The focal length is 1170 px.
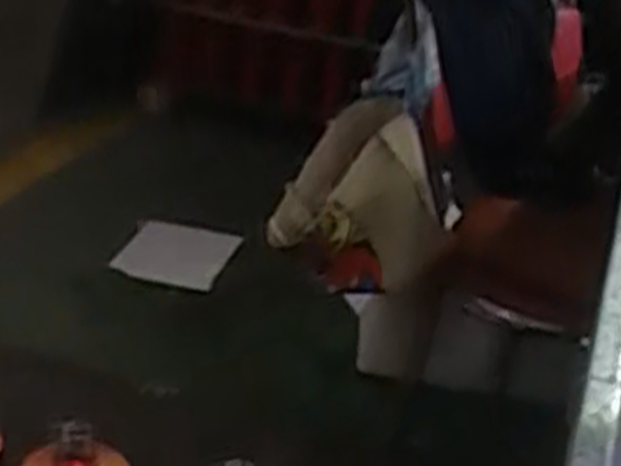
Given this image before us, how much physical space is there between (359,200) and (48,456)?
74.5cm

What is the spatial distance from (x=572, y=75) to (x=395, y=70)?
0.393 meters

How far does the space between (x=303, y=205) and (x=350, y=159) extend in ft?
0.316

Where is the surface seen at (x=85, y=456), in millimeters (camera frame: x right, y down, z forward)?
(-167, 166, 867)

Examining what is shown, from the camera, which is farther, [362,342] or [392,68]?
[362,342]

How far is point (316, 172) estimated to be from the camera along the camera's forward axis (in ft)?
5.123

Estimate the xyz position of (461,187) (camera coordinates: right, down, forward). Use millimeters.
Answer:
(222, -67, 1720)

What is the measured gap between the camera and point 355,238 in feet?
5.221

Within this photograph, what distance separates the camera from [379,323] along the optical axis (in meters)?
1.856

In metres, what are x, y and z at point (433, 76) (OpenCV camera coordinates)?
(0.164, -0.208, 1.568)

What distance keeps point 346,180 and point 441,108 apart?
6.39 inches

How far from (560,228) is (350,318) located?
17.64 inches

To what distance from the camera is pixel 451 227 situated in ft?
5.569

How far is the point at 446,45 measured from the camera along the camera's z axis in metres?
1.556

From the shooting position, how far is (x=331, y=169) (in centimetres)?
156.7

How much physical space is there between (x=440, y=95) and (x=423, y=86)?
0.031 meters

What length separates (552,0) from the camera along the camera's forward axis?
175.7 cm

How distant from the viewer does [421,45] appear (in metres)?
1.572

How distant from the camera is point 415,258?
1.677 m
